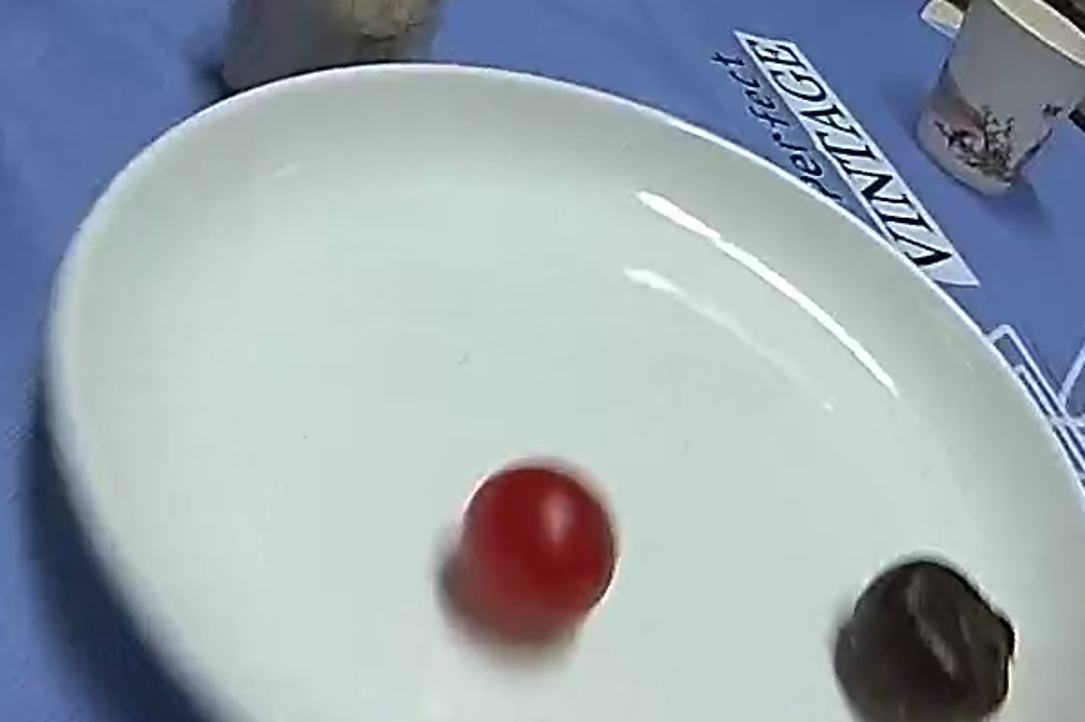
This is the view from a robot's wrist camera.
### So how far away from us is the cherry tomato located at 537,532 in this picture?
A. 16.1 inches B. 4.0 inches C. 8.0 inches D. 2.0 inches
C

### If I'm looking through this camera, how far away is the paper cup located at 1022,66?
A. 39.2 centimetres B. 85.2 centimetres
A

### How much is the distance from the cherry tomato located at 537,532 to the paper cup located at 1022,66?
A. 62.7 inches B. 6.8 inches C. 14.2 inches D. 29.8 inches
C

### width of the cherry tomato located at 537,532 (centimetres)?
2.9 centimetres.

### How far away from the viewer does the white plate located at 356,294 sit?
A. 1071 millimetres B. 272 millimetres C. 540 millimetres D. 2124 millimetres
B

